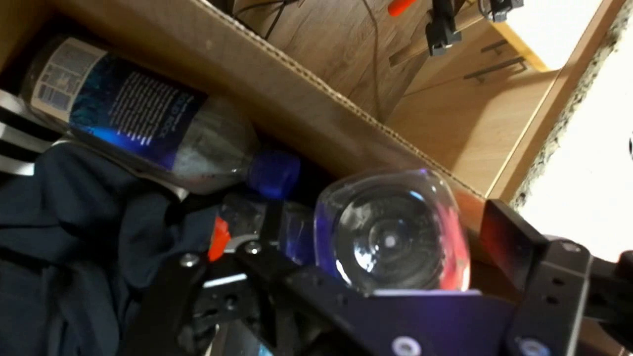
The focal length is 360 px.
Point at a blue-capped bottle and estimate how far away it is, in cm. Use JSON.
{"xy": [174, 131], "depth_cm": 20.5}
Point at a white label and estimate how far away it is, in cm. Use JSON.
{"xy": [73, 60], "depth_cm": 22.0}
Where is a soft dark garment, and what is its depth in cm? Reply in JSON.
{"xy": [95, 223], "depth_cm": 23.0}
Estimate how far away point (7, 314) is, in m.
0.262
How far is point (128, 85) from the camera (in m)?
0.213
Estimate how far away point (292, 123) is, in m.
0.209
